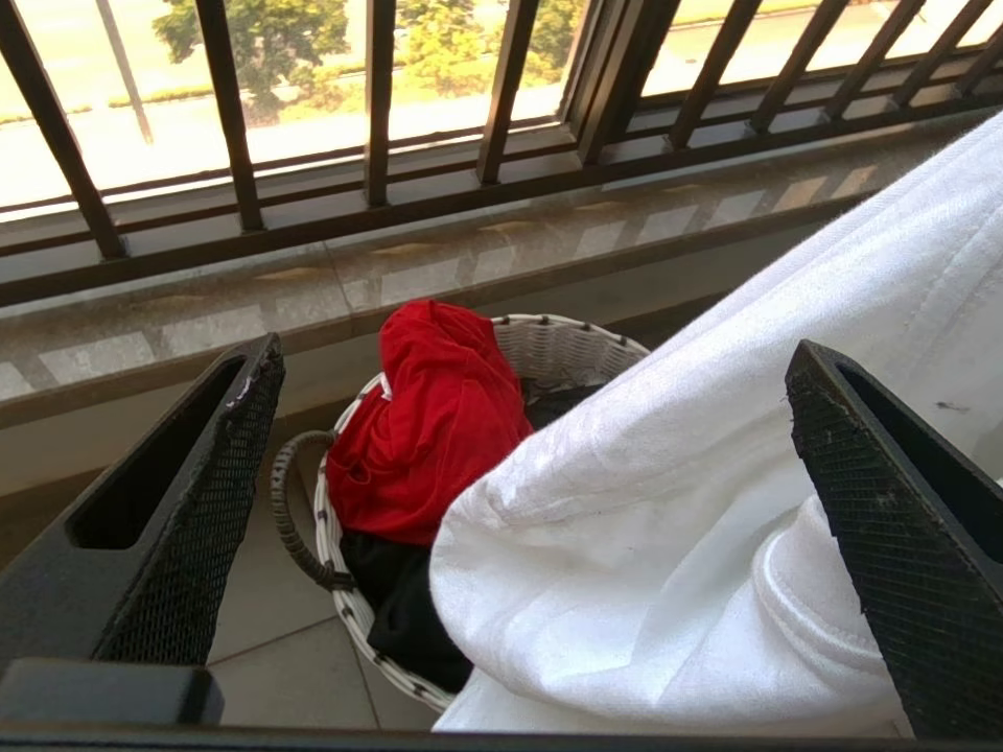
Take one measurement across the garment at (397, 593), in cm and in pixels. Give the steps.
Physical span ≈ 12.0 cm
Endpoints: (376, 536), (429, 680)
Span in the image = √((429 - 376)² + (680 - 536)²) = 153 px
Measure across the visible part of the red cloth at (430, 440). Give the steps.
Physical span ≈ 21.4 cm
Endpoints: (388, 538), (483, 318)
Span in the image = √((483 - 388)² + (538 - 318)²) = 240 px
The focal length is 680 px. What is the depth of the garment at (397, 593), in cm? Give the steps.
Depth = focal length × physical span / span in the image = 680 × 12.0 / 153 = 53.3 cm
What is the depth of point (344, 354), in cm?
74.5
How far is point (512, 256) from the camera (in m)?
0.777
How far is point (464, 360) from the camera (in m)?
0.579
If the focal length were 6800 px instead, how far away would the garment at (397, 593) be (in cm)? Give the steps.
Depth = focal length × physical span / span in the image = 6800 × 12.0 / 153 = 533.3 cm
